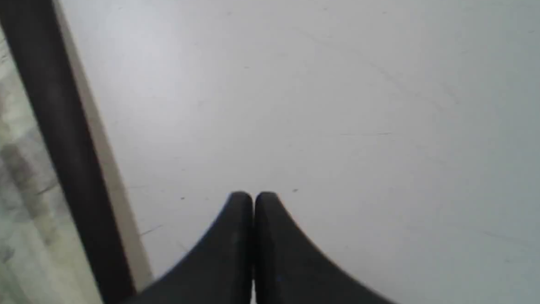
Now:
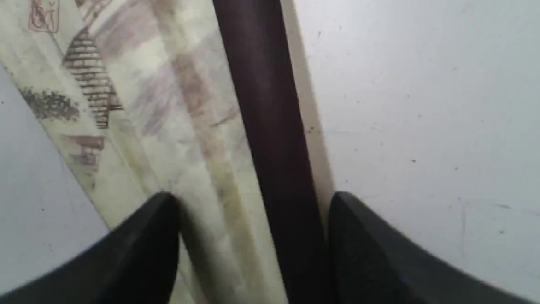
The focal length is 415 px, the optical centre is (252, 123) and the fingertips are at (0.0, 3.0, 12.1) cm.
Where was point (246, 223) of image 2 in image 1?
[69, 261]
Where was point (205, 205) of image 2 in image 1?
[35, 252]
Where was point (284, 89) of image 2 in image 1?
[90, 162]
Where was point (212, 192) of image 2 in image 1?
[39, 242]
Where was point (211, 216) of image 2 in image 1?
[40, 259]
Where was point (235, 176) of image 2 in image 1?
[58, 228]
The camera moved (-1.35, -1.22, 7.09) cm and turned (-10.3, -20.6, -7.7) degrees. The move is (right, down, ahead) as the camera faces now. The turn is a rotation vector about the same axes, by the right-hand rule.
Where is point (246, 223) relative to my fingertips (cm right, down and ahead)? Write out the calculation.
Match in image 1: (69, 261)
Lens distortion: small
Without the rotation = (69, 261) rotated by (10.3, 20.6, 7.7) degrees = (222, 160)
Shift in y = 160 - 223 = -63 px
Pixels from centre = 160 - 123 = 37 px
Depth = (focal length * move down - pixels from centre * move ahead) / shift = (415 * (-1.22) - 37 * 7.09) / (-63) = (-506.3 - 262.33) / (-63) = -768.63 / (-63) = 12.2 cm
Right of the camera = (x - centre x) * depth / focal length = (246 - 252) * 12.2 / 415 = -0.2 cm
Down from the camera = (y - centre y) * depth / focal length = (223 - 123) * 12.2 / 415 = 2.9 cm
From the fingertips = (right, down, depth) - fingertips = (-0.2, 2.9, 12.2) - (0.0, 3.0, 12.1) = (-0.2, -0.1, 0.1) cm
Between the fingers? yes
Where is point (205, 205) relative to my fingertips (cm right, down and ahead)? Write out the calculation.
Match in image 1: (35, 252)
Lens distortion: small
Without the rotation = (35, 252) rotated by (10.3, 20.6, 7.7) degrees = (197, 147)
Shift in y = 147 - 205 = -58 px
Pixels from centre = 147 - 123 = 24 px
Depth = (focal length * move down - pixels from centre * move ahead) / shift = (415 * (-1.22) - 24 * 7.09) / (-58) = (-506.3 - 170.16) / (-58) = -676.46 / (-58) = 11.7 cm
Right of the camera = (x - centre x) * depth / focal length = (205 - 252) * 11.7 / 415 = -1.3 cm
Down from the camera = (y - centre y) * depth / focal length = (205 - 123) * 11.7 / 415 = 2.3 cm
From the fingertips = (right, down, depth) - fingertips = (-1.3, 2.3, 11.7) - (0.0, 3.0, 12.1) = (-1.3, -0.7, -0.4) cm
Between the fingers? yes
